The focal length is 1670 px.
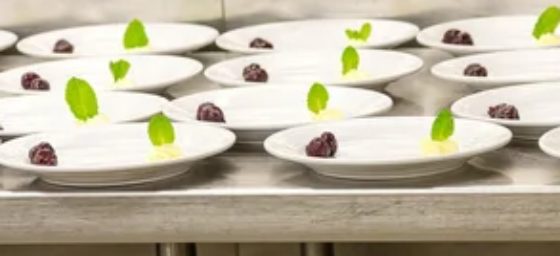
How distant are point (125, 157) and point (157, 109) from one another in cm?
21

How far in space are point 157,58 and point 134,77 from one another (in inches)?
2.3

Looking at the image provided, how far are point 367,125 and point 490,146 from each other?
0.22 metres

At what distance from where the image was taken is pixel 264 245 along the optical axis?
2635 millimetres

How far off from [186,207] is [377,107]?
1.23ft

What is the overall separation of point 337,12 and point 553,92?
715mm

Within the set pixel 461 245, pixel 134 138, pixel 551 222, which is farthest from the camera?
pixel 461 245

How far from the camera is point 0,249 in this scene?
275 cm

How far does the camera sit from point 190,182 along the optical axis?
6.23ft

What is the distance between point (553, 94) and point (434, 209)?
44 centimetres

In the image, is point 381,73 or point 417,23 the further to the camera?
point 417,23

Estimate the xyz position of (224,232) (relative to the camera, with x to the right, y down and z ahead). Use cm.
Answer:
(-6, 11, 183)

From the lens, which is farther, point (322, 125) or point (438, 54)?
point (438, 54)

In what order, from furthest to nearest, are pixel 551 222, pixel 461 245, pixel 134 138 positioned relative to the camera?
pixel 461 245
pixel 134 138
pixel 551 222

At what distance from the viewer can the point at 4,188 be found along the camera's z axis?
1.93 metres

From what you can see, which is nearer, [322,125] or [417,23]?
[322,125]

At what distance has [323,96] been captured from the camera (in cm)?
213

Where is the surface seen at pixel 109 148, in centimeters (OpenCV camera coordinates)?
(-21, 2, 204)

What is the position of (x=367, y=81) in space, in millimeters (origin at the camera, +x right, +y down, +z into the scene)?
(120, -64, 2279)

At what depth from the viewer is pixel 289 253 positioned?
263 centimetres

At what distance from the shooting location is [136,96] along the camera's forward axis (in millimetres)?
2266

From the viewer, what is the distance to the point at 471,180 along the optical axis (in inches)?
71.8

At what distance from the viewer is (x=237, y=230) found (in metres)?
1.83
